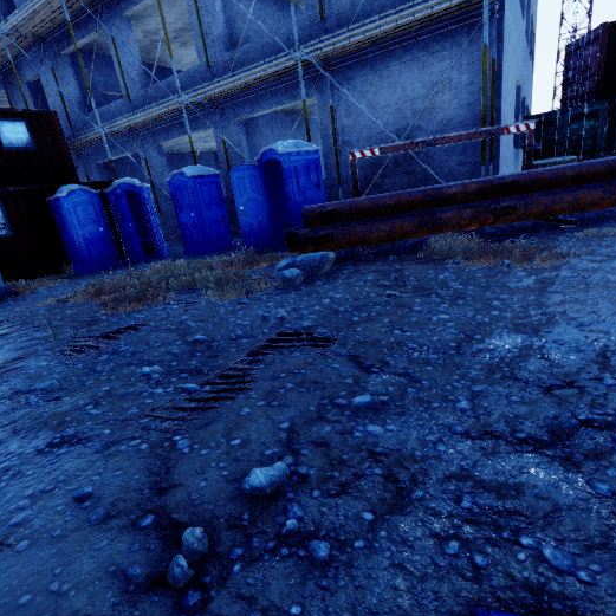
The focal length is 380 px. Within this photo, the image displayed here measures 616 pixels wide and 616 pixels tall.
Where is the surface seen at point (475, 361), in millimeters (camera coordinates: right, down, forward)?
(1254, 407, 2835)

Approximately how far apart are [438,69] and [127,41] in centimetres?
1093

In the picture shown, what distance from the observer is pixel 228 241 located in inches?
469

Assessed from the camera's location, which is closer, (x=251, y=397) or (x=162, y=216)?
(x=251, y=397)

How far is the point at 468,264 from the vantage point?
18.0 ft

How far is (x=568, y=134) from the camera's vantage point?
14209 mm

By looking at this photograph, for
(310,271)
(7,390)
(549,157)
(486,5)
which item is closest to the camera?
(7,390)

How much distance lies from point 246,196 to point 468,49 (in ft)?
19.9

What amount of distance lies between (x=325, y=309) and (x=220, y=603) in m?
3.43

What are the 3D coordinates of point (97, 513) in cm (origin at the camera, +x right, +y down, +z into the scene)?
(-105, 103, 180)

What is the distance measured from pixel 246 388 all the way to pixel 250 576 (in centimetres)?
155

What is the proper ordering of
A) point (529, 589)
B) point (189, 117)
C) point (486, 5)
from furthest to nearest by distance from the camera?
point (189, 117) > point (486, 5) > point (529, 589)

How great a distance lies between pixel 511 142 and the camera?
41.0 feet

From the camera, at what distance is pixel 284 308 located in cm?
476

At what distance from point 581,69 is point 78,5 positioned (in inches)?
741

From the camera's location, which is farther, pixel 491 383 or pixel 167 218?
pixel 167 218

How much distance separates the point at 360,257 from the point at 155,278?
398cm

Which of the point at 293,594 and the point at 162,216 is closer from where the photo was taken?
the point at 293,594

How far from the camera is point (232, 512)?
66.5 inches

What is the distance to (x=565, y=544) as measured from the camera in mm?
1337

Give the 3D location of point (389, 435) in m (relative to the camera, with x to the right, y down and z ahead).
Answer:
(0.45, 0.72, 2.07)

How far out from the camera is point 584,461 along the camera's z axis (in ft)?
5.59

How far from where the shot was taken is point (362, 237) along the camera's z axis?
7.11m
